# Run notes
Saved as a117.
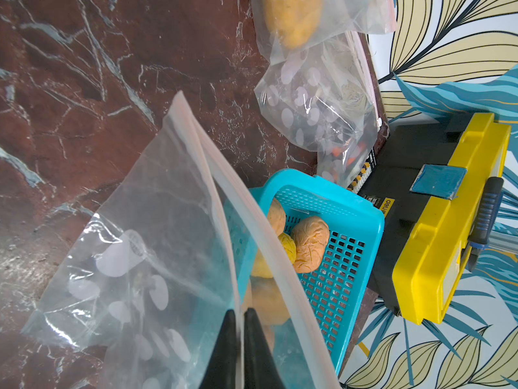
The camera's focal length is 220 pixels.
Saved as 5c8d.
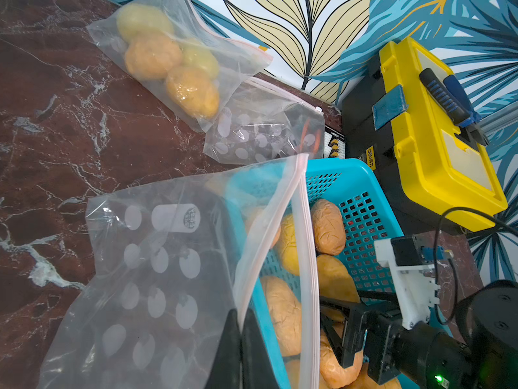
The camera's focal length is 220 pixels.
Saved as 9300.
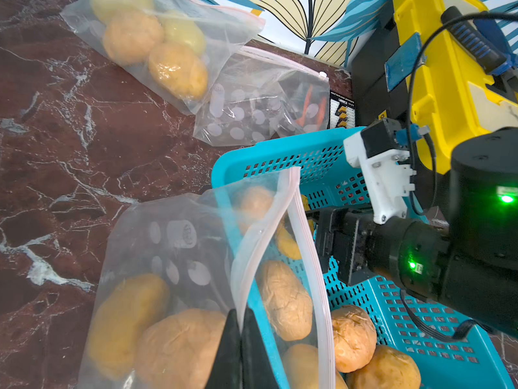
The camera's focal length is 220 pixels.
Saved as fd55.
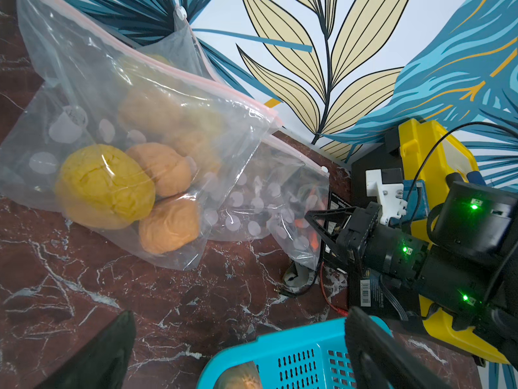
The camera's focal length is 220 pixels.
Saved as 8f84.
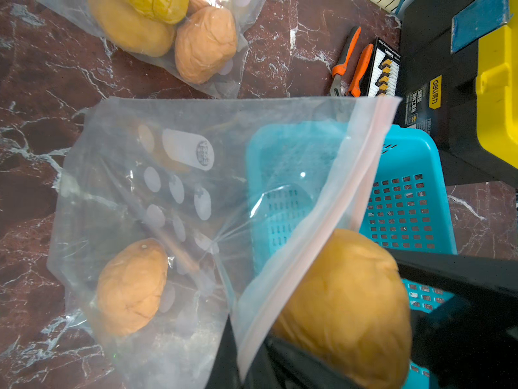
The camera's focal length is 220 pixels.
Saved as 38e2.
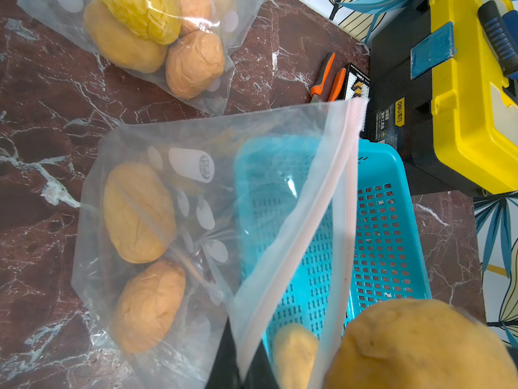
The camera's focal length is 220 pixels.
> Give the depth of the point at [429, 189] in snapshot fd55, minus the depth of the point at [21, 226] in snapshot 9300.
0.149 m
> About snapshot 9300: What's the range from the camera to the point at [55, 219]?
0.241 m
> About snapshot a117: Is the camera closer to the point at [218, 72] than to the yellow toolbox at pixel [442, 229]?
yes
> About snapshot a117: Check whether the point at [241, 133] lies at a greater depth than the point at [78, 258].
yes
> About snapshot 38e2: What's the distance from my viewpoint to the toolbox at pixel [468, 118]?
0.309 m
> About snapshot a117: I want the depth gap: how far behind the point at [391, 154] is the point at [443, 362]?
0.120 m
